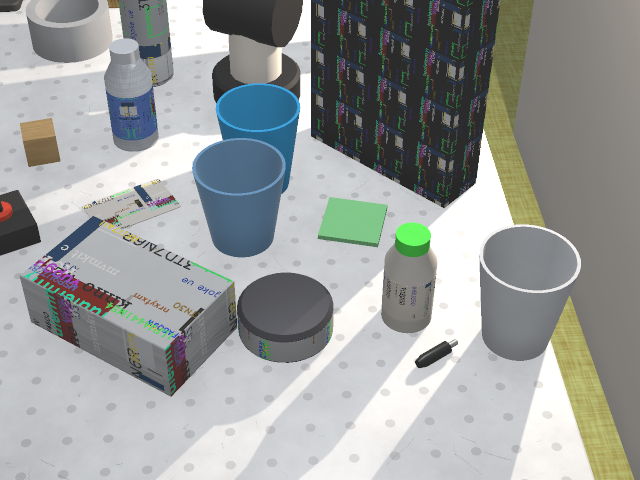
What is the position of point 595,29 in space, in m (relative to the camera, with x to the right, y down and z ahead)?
(0.482, -0.368, 1.861)

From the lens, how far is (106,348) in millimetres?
911

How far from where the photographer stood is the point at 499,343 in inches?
36.31

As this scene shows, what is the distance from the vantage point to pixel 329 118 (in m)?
1.14

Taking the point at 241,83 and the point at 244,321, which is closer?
the point at 244,321

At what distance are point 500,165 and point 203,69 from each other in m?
1.25

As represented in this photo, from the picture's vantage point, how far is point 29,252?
1031mm

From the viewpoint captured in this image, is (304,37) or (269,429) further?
(304,37)

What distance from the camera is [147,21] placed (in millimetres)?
1182

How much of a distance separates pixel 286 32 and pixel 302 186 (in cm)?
17.5

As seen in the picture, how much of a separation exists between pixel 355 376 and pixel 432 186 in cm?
25.0

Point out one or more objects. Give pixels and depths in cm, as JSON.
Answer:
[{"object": "bottle", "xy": [409, 280], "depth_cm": 91.1}]

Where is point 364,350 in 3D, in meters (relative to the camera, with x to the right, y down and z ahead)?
(0.039, 0.097, 0.939)

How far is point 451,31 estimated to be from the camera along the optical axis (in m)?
0.96

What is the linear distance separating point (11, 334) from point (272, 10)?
423 millimetres

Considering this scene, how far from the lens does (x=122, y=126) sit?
1.13 metres

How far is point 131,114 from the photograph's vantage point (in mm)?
1119
